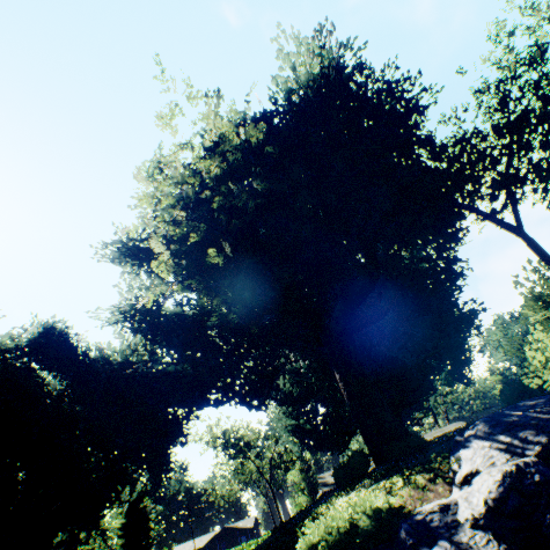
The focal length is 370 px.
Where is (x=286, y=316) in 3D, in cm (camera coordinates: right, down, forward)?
(82, 279, 2409)

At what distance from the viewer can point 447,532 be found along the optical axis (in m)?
8.00

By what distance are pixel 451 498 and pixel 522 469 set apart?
2.08m

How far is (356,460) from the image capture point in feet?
58.0

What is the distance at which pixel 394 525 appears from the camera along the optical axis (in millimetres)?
8620

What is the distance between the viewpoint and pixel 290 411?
41748mm

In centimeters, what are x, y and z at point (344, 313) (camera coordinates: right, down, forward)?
(550, 304, 2848)

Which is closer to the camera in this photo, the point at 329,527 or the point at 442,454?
the point at 329,527

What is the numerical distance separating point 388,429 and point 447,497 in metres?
14.9

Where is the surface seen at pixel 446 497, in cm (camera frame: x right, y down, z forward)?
(484, 628, 964)

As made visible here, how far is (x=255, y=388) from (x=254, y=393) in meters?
0.52

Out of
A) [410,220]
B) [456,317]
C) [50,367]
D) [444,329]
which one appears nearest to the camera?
[410,220]

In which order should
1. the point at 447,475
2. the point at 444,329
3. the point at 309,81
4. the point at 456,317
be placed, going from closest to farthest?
the point at 447,475 < the point at 309,81 < the point at 456,317 < the point at 444,329

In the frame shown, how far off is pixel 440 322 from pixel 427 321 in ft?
6.92

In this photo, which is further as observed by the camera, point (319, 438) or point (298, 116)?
point (319, 438)

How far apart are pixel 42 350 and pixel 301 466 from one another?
5118cm

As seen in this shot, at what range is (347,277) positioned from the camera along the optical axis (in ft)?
89.4

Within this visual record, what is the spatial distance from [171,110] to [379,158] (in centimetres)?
1219

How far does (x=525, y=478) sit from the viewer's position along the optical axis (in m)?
7.94

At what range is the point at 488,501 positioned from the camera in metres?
8.03

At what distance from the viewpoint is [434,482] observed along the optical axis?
1044 centimetres

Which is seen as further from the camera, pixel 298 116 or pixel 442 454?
pixel 298 116

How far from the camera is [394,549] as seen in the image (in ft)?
26.9
